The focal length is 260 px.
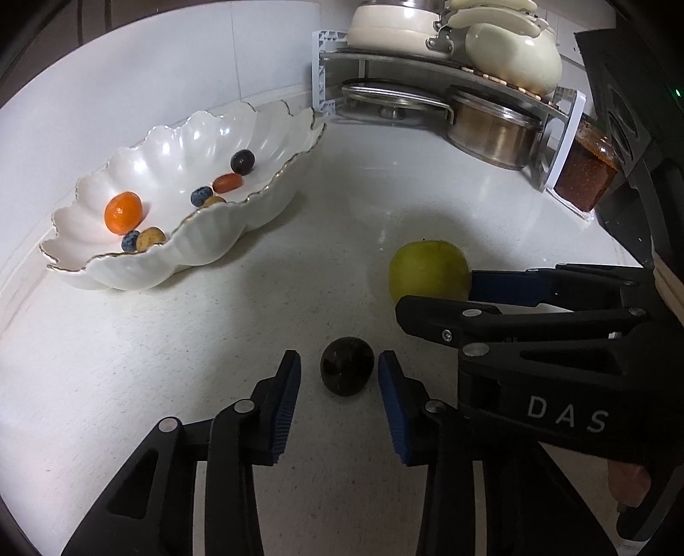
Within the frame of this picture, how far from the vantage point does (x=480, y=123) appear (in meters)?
0.274

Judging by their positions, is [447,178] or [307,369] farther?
[447,178]

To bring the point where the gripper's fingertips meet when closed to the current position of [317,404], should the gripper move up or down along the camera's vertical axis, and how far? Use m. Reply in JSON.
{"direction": "down", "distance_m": 0.024}

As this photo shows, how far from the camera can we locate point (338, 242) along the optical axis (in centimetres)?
19.7

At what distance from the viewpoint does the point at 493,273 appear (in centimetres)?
13.0

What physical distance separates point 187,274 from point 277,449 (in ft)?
0.522

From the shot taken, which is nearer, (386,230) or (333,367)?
(333,367)

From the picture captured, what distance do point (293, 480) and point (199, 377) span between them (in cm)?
7.9

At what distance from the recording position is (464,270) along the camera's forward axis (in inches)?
5.07

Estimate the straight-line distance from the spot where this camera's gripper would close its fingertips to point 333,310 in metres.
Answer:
0.038

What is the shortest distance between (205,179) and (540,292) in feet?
1.046

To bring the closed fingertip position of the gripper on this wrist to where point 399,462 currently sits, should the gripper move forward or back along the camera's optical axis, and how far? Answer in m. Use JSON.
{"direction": "back", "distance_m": 0.023}

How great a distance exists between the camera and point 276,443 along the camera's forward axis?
6.9 cm

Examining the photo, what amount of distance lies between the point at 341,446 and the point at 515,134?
40.9 centimetres

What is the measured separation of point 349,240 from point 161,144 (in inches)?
11.21

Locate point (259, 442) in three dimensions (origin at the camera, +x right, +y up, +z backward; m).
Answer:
(-0.023, -0.044, -0.065)

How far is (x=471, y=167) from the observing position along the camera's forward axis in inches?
11.67

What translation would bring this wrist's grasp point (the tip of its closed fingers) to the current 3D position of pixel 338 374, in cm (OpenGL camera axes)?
(0.0, -0.4, 1.3)

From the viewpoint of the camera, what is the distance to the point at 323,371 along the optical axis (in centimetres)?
12.1

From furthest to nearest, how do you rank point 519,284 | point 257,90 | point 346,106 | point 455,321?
point 346,106 > point 257,90 > point 519,284 > point 455,321

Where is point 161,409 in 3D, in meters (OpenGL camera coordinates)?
(-0.105, -0.070, -0.117)

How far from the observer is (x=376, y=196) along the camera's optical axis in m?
0.237

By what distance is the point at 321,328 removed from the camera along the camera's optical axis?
15.3 cm

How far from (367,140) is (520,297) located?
0.305 meters

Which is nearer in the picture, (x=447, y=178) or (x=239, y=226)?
(x=239, y=226)

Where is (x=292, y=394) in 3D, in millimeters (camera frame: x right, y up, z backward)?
(-19, -41, -97)

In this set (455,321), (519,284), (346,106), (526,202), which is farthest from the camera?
(346,106)
